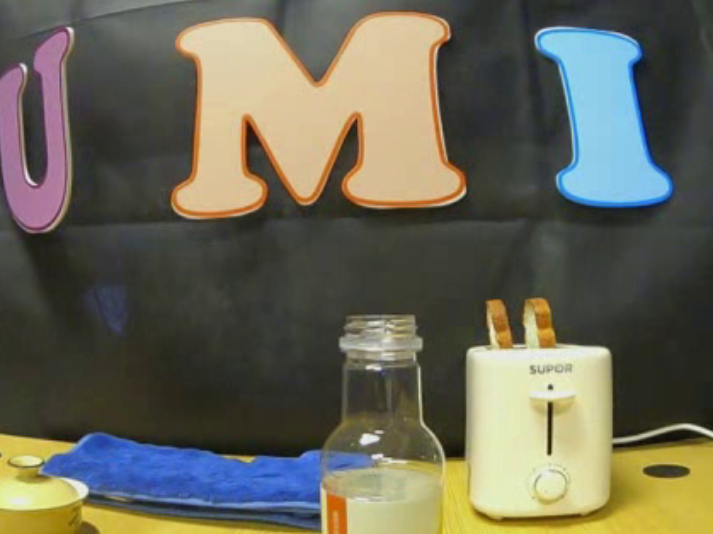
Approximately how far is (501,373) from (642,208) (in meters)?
0.385

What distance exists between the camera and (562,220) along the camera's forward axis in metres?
0.671

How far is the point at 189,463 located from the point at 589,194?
0.619 metres

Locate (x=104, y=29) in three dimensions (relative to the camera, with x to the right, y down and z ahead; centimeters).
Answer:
(-40.1, -44.4, 73.6)

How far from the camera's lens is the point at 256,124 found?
693 mm

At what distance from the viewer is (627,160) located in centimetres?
66.5

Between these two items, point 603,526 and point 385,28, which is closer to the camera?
point 603,526

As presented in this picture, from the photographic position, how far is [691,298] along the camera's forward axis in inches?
25.01

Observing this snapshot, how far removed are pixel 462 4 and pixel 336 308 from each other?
1.755ft

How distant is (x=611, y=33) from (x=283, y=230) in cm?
59.3

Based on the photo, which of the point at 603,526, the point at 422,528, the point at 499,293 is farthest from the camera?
the point at 499,293

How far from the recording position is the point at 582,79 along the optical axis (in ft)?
2.250

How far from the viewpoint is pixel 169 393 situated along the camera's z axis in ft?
2.335

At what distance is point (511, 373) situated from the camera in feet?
1.461

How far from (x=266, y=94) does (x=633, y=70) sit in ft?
1.726

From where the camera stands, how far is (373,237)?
686mm

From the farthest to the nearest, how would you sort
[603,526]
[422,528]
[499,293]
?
[499,293], [603,526], [422,528]

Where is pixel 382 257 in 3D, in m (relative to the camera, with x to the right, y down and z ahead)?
(0.032, -0.014, 0.684)

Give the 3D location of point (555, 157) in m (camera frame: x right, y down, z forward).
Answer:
(0.262, -0.171, 0.679)

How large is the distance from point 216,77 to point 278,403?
0.515 m

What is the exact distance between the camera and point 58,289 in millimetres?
719

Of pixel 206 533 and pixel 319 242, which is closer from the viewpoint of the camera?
pixel 206 533

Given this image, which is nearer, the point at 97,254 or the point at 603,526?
the point at 603,526
